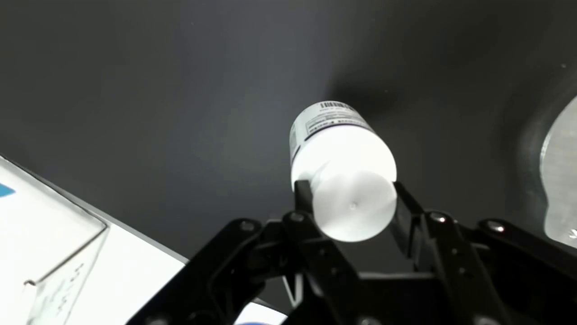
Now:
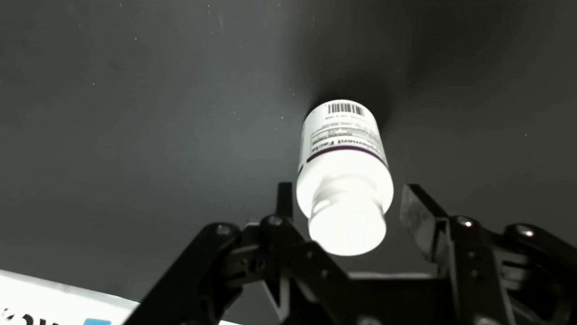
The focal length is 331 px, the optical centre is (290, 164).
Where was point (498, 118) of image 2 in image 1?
[364, 70]
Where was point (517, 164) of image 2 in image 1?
[377, 118]
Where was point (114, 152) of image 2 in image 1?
[48, 22]
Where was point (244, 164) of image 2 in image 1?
[154, 60]
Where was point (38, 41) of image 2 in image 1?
out of view
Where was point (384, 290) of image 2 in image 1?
on the gripper
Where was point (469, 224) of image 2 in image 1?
on the gripper
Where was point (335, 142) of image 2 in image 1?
moved
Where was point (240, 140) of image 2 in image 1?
[153, 37]
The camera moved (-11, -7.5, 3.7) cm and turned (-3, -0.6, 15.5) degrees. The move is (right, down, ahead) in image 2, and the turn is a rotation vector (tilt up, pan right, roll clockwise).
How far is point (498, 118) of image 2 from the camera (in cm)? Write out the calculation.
In image 1: (364, 70)
Lens distortion: small
With the camera's turn undone = (364, 70) rotated by (3, 0.6, -15.5) degrees = (338, 34)
Shift in x = 338 - 498 = -160 px
Pixels from centre = 338 - 290 = 48 px
Depth = (focal length · move right - pixels from centre · move ahead) / shift = (331 · (-11) - 48 · 3.7) / (-160) = (-3641 - 177.6) / (-160) = -3818.6 / (-160) = 23.9 cm
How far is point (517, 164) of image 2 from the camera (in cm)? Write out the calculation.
In image 1: (377, 118)
Lens distortion: small
With the camera's turn undone = (377, 118) rotated by (3, 0.6, -15.5) degrees = (364, 78)
Shift in x = 364 - 517 = -153 px
Pixels from centre = 364 - 290 = 74 px
Depth = (focal length · move right - pixels from centre · move ahead) / shift = (331 · (-11) - 74 · 3.7) / (-153) = (-3641 - 273.8) / (-153) = -3914.8 / (-153) = 25.6 cm
